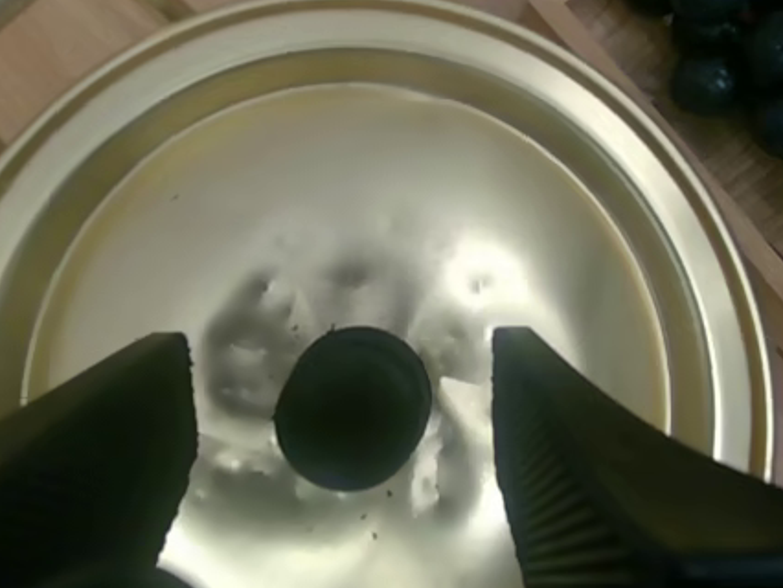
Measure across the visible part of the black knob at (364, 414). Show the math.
True size ~ 2.5 cm
Edges: (289, 377), (419, 442)
Size in the image = sqrt((419 - 289)**2 + (442 - 377)**2) = 145 px
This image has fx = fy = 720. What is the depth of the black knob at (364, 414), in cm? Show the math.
Depth = focal length * true size / size in the image = 720 * 2.5 / 145 = 12.4 cm
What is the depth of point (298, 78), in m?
0.15
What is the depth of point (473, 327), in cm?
14.6
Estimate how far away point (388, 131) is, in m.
0.16
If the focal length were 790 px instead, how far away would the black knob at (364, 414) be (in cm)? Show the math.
Depth = focal length * true size / size in the image = 790 * 2.5 / 145 = 13.6 cm
